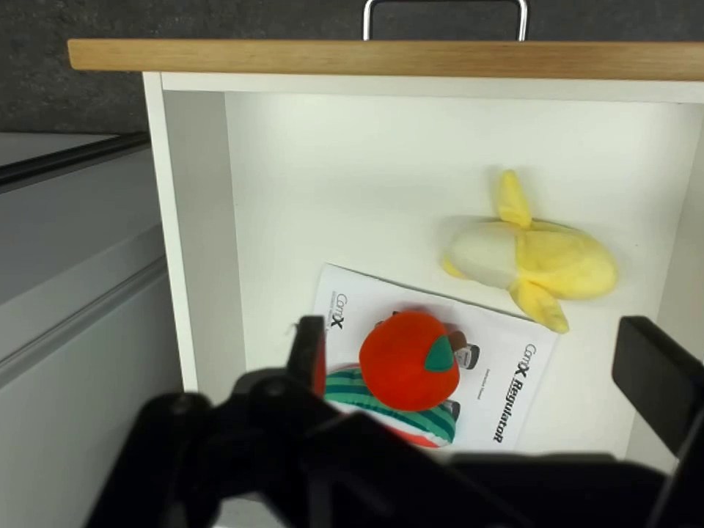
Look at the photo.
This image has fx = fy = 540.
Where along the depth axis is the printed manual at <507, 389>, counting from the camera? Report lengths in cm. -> 49.5 centimeters.
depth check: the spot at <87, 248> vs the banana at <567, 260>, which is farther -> The spot at <87, 248>.
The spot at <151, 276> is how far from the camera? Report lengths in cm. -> 58.5 centimeters.
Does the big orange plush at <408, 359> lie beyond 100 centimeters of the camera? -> No.
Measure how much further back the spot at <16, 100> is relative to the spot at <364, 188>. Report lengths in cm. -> 82.7 centimeters.
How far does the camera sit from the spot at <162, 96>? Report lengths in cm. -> 37.4 centimeters.
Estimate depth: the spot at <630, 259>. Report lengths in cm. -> 43.0 centimeters.
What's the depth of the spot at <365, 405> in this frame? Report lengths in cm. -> 46.7 centimeters.
